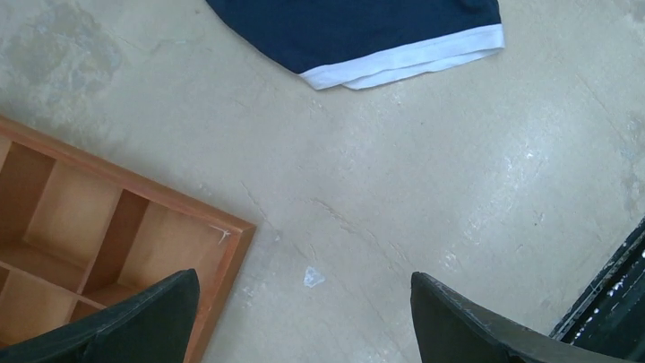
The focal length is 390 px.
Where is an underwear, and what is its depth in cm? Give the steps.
Location: (355, 44)
Edge pixels: (253, 44), (503, 44)
Apparent span = 503 − 253 = 250 px
Actual span ≈ 19.1 cm
Depth = focal length × actual span / apparent span = 390 × 19.1 / 250 = 29.8 cm
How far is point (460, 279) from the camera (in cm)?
30.9
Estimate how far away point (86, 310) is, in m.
0.282
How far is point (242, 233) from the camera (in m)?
0.266
